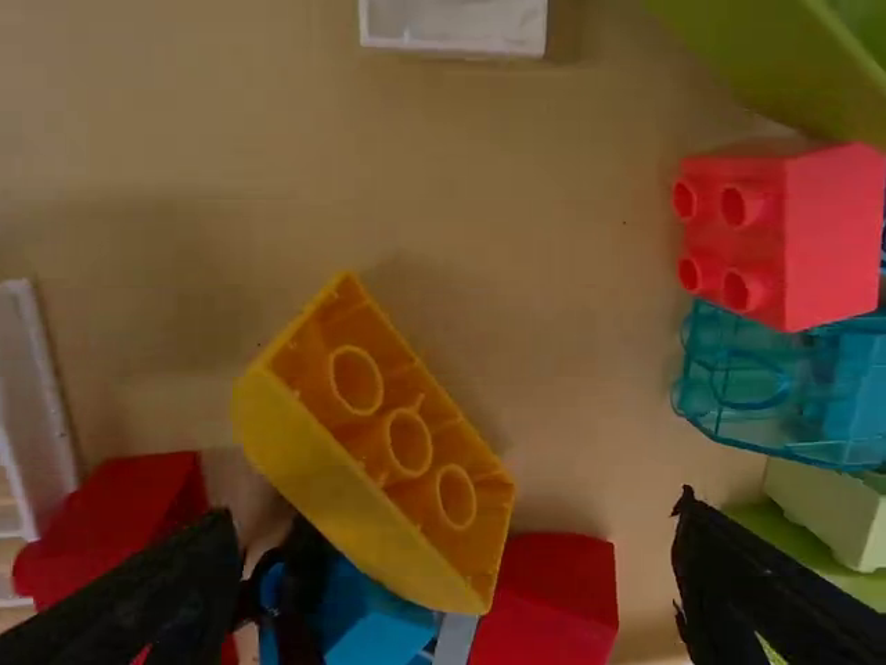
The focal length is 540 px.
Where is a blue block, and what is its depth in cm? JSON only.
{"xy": [370, 626], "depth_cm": 10.1}
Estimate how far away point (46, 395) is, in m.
0.108
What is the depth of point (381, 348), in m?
0.108
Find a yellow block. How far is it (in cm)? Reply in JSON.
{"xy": [342, 419], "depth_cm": 9.4}
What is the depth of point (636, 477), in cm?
14.3
